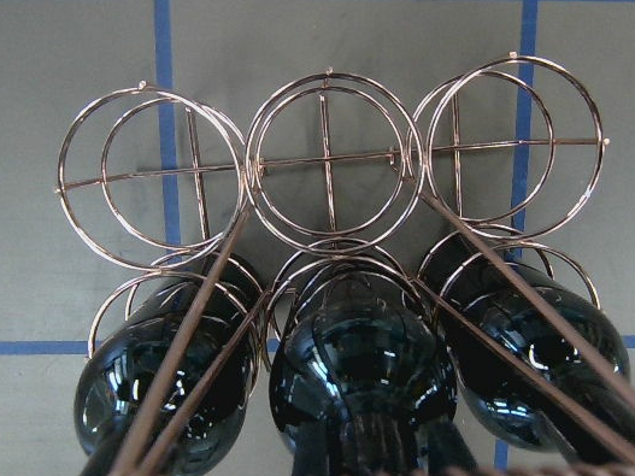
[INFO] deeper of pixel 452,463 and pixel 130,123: Pixel 130,123
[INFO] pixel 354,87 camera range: 369 mm
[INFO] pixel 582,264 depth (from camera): 390 mm
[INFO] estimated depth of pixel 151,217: 387 mm
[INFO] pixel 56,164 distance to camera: 381 mm
